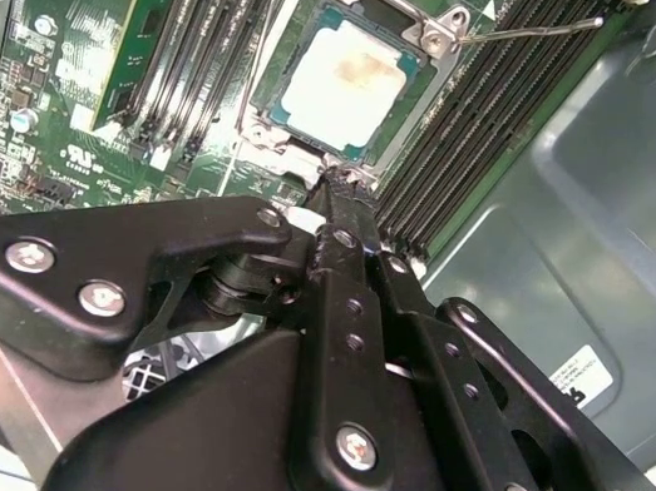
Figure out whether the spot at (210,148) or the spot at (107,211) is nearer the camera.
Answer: The spot at (107,211)
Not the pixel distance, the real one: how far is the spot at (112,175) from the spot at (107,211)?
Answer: 6.6 inches
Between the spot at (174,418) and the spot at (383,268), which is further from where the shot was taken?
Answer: The spot at (383,268)
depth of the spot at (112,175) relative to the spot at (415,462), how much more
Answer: 6.3 inches
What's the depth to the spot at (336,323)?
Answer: 3.4 inches
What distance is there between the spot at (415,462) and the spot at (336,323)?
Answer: 1.0 inches
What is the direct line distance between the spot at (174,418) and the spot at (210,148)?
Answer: 7.3 inches
